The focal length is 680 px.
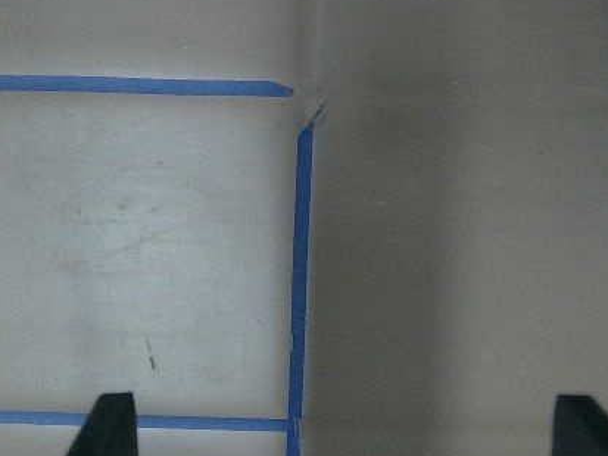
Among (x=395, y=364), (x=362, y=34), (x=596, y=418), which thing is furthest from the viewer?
(x=395, y=364)

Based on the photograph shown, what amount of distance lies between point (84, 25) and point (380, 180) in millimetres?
215

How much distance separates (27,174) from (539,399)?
1.259 feet

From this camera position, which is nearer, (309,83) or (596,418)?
(596,418)

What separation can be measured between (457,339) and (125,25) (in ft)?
1.000

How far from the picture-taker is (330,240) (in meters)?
0.460

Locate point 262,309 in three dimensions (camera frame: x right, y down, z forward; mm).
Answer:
(-28, 56, 469)

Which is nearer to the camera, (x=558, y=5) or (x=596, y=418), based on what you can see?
(x=596, y=418)

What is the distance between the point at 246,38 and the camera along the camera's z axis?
0.428 meters

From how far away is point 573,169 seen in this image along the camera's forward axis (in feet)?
1.493

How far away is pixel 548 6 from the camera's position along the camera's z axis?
43.0 centimetres

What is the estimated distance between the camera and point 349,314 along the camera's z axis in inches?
18.58

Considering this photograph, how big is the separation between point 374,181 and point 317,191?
0.038 m

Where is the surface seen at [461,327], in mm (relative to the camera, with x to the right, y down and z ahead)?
(108, 68, 477)

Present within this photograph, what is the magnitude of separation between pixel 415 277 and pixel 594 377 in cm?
14.6

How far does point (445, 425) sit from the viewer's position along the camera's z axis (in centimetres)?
49.3

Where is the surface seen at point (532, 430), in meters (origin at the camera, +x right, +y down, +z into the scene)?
(0.161, 0.143, 0.497)

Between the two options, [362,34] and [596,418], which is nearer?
[596,418]

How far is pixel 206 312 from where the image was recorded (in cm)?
46.8

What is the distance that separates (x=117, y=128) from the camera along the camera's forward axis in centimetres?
43.7

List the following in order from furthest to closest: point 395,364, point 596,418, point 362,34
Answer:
1. point 395,364
2. point 362,34
3. point 596,418

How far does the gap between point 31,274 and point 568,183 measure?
1.198 feet

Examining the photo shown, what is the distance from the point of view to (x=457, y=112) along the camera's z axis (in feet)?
1.454
